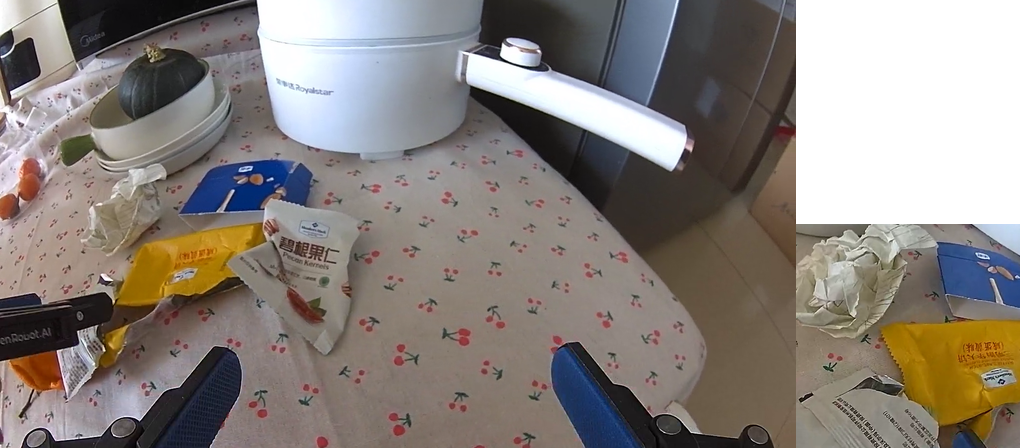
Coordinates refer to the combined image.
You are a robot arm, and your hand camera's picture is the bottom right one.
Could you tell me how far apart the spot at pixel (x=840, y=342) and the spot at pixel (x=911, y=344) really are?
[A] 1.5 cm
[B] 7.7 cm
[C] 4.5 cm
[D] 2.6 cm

C

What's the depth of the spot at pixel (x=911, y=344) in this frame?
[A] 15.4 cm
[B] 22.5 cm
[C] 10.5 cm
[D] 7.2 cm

A

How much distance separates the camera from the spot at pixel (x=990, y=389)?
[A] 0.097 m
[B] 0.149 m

B

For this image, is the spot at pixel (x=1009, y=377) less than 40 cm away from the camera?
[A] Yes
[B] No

A

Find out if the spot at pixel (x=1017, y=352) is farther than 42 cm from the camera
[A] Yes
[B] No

B

